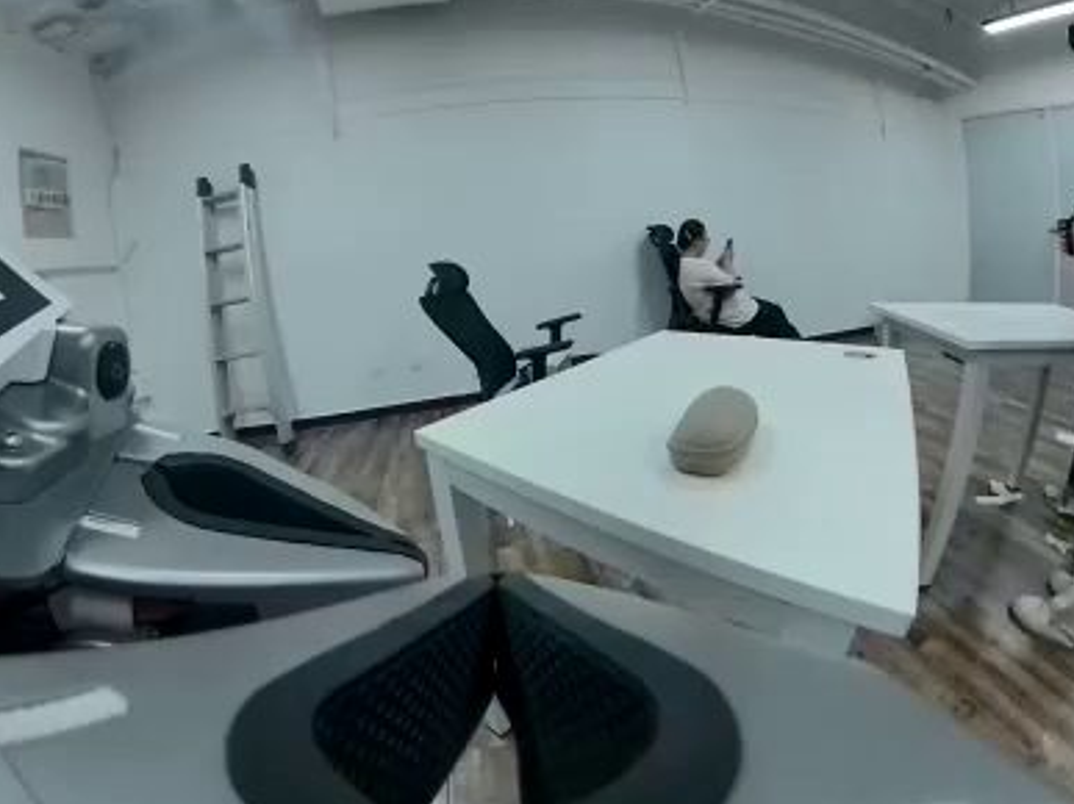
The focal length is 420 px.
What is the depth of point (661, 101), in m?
2.66
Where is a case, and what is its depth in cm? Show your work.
Location: (711, 428)
Edge pixels: (680, 418), (747, 446)
Apparent size = sqrt((747 - 680)^2 + (446 - 418)^2) = 73 px
Physical size: about 7.5 cm
Depth = focal length * physical size / apparent size = 420 * 7.5 / 73 = 43.2 cm
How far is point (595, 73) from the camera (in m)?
2.57
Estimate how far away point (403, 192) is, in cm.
260.3
